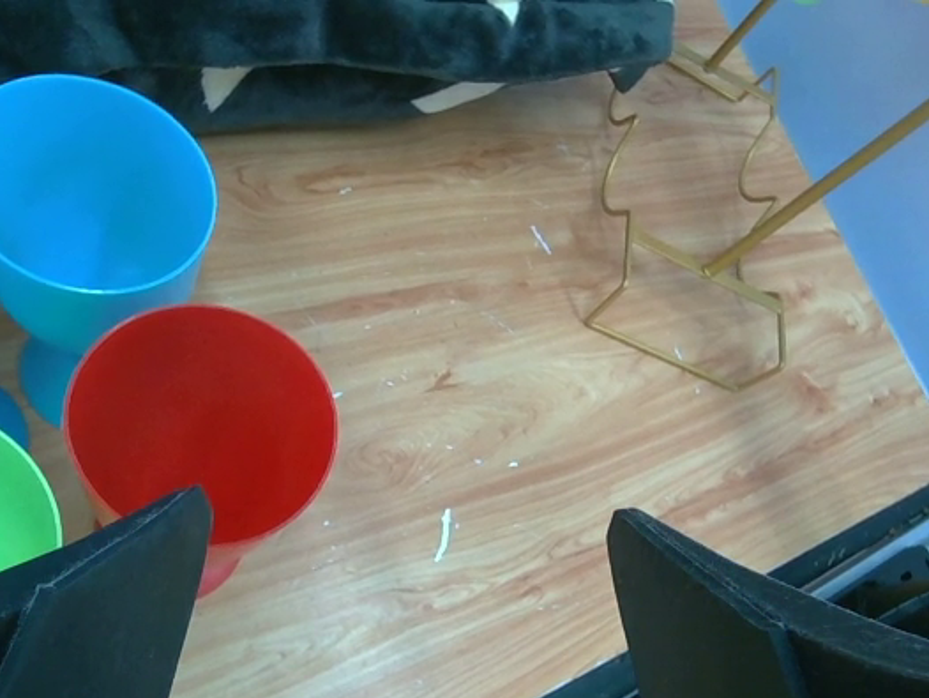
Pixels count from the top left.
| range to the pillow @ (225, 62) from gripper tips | 279 millimeters |
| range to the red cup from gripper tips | 152 millimeters |
